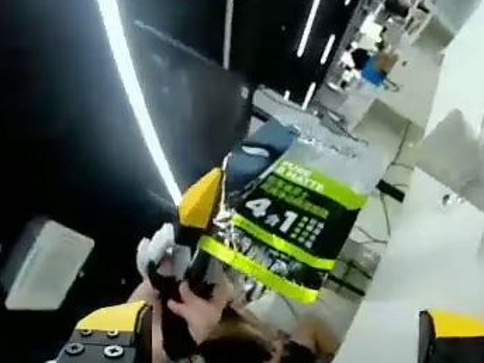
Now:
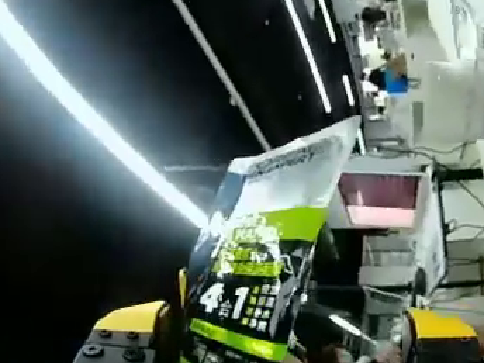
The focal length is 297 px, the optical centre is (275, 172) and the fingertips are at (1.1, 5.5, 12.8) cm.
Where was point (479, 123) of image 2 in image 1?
[455, 176]
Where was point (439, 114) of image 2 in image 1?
[431, 150]
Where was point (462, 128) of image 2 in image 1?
[439, 170]
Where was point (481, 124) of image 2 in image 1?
[456, 178]
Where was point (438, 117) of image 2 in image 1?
[431, 150]
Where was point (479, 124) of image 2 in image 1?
[454, 177]
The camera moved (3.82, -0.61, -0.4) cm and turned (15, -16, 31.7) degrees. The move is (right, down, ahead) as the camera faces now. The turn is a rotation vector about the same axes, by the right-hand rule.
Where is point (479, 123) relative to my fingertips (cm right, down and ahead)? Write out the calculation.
Same point in image 1: (455, 176)
Lens distortion: too large to triangulate
Depth ≈ 14.0 cm
Right of the camera ≈ 11.7 cm
Down from the camera ≈ -2.9 cm
From the fingertips = (right, down, depth) - fingertips = (11.7, -2.9, 14.0) - (1.1, 5.5, 12.8) = (10.6, -8.4, 1.2) cm
Between the fingers? no
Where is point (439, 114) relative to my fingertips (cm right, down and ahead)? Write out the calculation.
Same point in image 1: (431, 150)
Lens distortion: significant, but it mostly cancels in the depth
Without the rotation = (431, 150) rotated by (-15, 16, -31.7) degrees = (526, 109)
Disparity in x = 526 - 439 = 87 px
Pixels from centre = 526 - 275 = 251 px
Depth = (focal length × move right - pixels from centre × move ahead) / disparity = (297 × 3.82 - 251 × (-0.4)) / 87 = (1134.54 - (-100.4)) / 87 = 1234.94 / 87 = 14.2 cm
Right of the camera ≈ 9.0 cm
Down from the camera ≈ -3.2 cm
From the fingertips = (right, down, depth) - fingertips = (9.0, -3.2, 14.2) - (1.1, 5.5, 12.8) = (7.9, -8.7, 1.4) cm
Between the fingers? no
